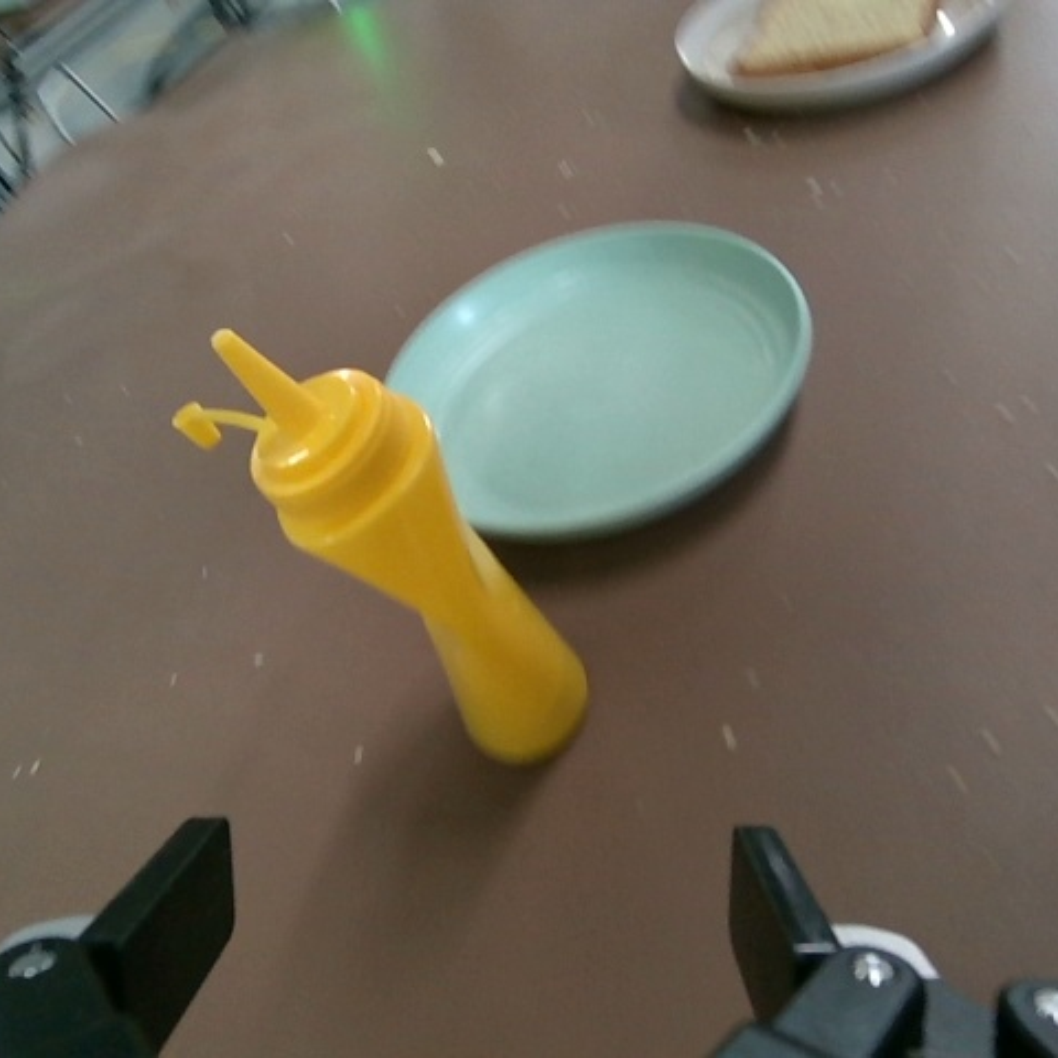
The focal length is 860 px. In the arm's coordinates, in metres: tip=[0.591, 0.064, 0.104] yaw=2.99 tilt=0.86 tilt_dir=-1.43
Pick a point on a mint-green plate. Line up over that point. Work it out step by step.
Mint-green plate: at (607, 373)
Going straight down, the gripper lands at: (626, 969)
Error right in the picture ~ 0.009 m, after correcting for the viewing angle (in raw pixels, the point is left of the landing spot)
Error up in the picture ~ 0.256 m
Picture right, in the arm's axes = (cos(yaw), sin(yaw)) = (cos(2.99), sin(2.99)) = (-0.989, 0.151)
Picture up, in the arm's axes = (-sin(yaw), cos(yaw)) = (-0.151, -0.989)
Move = error right * picture right + error up * picture up = 0.009 * (-0.989, 0.151) + 0.256 * (-0.151, -0.989) = (-0.048, -0.252) m
Target = tip + move = (0.591, 0.064) + (-0.048, -0.252) = (0.543, -0.188) m
Distance to move = sqrt((-0.048)**2 + (-0.252)**2) = 0.257 m
Lined up already (within 0.02 m)? 0.257 >= 0.02, so no
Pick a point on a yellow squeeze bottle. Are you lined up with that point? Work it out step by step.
Yellow squeeze bottle: at (347, 461)
Going straight down, the gripper lands at: (626, 969)
Error right in the picture ~ -0.019 m
Error up in the picture ~ 0.069 m
Picture right, in the arm's axes = (cos(yaw), sin(yaw)) = (cos(2.99), sin(2.99)) = (-0.989, 0.151)
Picture up, in the arm's axes = (-sin(yaw), cos(yaw)) = (-0.151, -0.989)
Move = error right * picture right + error up * picture up = -0.019 * (-0.989, 0.151) + 0.069 * (-0.151, -0.989) = (0.008, -0.071) m
Target = tip + move = (0.591, 0.064) + (0.008, -0.071) = (0.599, -0.007) m
Distance to move = sqrt(0.008**2 + (-0.071)**2) = 0.071 m
Lined up (within 0.02 m)? 0.071 >= 0.02, so no
